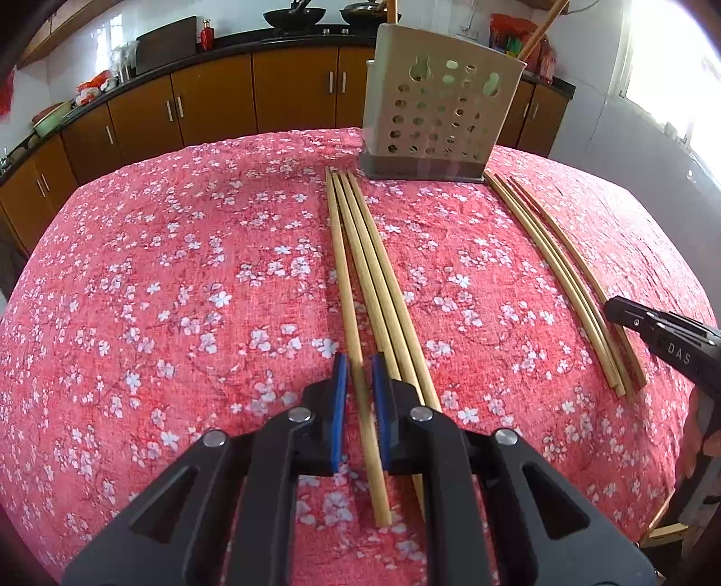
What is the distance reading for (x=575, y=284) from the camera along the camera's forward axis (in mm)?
170

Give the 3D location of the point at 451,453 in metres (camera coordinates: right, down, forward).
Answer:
(0.024, 0.041, 0.060)

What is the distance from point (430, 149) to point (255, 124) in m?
1.183

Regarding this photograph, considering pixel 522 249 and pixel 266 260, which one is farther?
pixel 522 249

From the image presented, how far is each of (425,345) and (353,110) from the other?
132.1 centimetres

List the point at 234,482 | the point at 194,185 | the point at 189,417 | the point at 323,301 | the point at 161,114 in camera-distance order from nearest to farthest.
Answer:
the point at 234,482 < the point at 189,417 < the point at 323,301 < the point at 194,185 < the point at 161,114

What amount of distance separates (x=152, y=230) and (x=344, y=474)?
0.226 metres

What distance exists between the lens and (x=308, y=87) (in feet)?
3.161

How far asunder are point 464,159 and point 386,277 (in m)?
0.163

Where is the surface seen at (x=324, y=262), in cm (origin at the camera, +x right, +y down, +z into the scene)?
(-2.2, -2.0, 16.8)

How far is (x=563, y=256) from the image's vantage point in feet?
0.620

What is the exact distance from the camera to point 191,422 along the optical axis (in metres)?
0.103

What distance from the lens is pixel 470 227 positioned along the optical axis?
0.203 m

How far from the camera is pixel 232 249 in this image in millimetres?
170

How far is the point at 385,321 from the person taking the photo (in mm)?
143

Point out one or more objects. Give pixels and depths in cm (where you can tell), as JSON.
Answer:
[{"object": "beige perforated utensil holder", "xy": [440, 122], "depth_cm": 19.6}, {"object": "red floral cloth", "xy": [180, 293], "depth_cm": 14.5}, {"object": "window", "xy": [676, 54]}]

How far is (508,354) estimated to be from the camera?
13.8 centimetres

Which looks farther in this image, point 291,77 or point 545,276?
point 291,77
